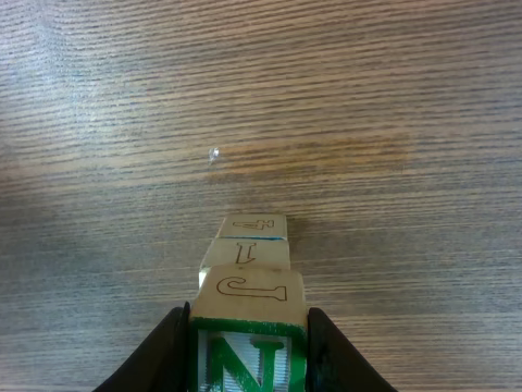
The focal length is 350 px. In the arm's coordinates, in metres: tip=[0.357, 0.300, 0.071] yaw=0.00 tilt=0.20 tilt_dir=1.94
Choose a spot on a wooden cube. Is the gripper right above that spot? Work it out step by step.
Wooden cube: pixel (249, 308)
Spot straight below the gripper: (247, 324)
Error right in the picture ≈ 0.000 m
Error up in the picture ≈ 0.007 m
Picture right, in the arm's axes = (cos(yaw), sin(yaw)) = (cos(0.00), sin(0.00)) = (1.000, 0.000)
Picture up, in the arm's axes = (-sin(yaw), cos(yaw)) = (0.000, 1.000)
Move = error right · picture right + error up · picture up = 0.000 · (1.000, 0.000) + 0.007 · (0.000, 1.000) = (0.000, 0.007) m
Goal = tip + move = (0.357, 0.300) + (0.000, 0.007) = (0.357, 0.307) m
Length of the move = √(0.000² + 0.007²) = 0.007 m
Lined up (within 0.02 m)? 0.007 < 0.02, so yes
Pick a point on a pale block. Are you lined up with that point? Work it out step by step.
Pale block: pixel (259, 227)
Spot straight below the gripper: (247, 324)
Error right in the picture ≈ 0.000 m
Error up in the picture ≈ 0.006 m
Picture right, in the arm's axes = (cos(yaw), sin(yaw)) = (cos(0.00), sin(0.00)) = (1.000, 0.000)
Picture up, in the arm's axes = (-sin(yaw), cos(yaw)) = (0.000, 1.000)
Move = error right · picture right + error up · picture up = 0.000 · (1.000, 0.000) + 0.006 · (0.000, 1.000) = (0.000, 0.006) m
Goal = tip + move = (0.357, 0.300) + (0.000, 0.006) = (0.357, 0.306) m
Length of the move = √(0.000² + 0.006²) = 0.006 m
Lined up (within 0.02 m)? 0.006 < 0.02, so yes
